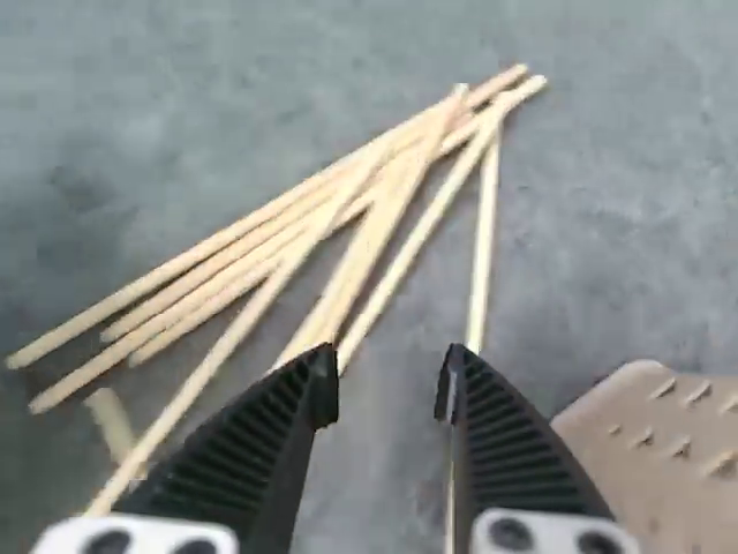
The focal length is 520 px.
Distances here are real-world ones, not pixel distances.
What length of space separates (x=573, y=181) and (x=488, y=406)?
163mm

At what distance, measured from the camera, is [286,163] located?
0.710 ft

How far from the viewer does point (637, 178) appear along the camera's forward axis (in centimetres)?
24.4

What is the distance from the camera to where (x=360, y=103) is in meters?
0.230

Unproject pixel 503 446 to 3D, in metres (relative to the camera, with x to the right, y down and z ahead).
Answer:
(0.023, 0.031, 0.095)

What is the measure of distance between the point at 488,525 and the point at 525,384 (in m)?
0.148

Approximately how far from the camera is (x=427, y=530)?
0.201 meters

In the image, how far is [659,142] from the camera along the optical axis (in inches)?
9.83

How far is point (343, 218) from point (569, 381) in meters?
0.117

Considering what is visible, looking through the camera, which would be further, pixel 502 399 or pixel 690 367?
pixel 690 367

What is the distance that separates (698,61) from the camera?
0.263 m

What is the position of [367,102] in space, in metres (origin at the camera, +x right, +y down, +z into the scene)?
(-0.006, -0.078, 0.230)

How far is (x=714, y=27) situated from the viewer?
0.886 feet

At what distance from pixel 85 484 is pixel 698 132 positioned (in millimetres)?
304

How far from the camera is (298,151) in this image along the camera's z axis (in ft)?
0.717

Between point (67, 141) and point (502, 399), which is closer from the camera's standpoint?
point (502, 399)

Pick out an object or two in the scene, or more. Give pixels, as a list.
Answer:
- basket [657,451]
